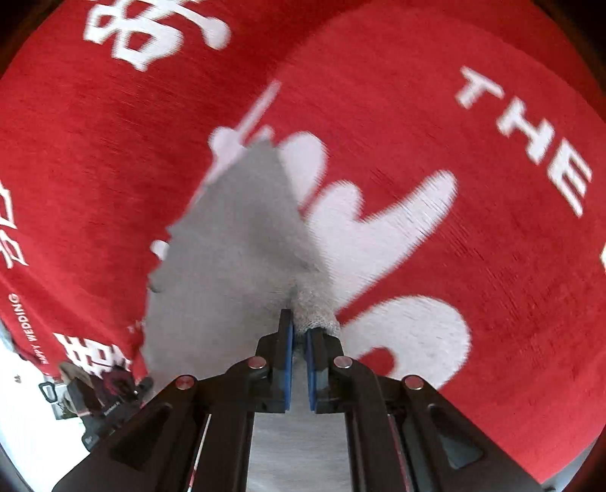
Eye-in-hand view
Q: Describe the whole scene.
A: A dark two-fingered gripper pinches a grey cloth near the middle of the view. Beneath it lies a red fabric printed with white characters, letters and shapes. At the lower left there is a bright white area with some dark equipment.
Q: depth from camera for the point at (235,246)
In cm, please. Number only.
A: 18.3
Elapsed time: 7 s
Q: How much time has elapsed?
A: 7 s
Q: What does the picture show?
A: A gripper is holding a piece of grey cloth above a red fabric with white lettering and patterns.
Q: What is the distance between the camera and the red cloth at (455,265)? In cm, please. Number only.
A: 9.1
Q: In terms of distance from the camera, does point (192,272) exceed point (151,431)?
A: Yes.
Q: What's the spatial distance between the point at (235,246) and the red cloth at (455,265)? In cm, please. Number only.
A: 15.4
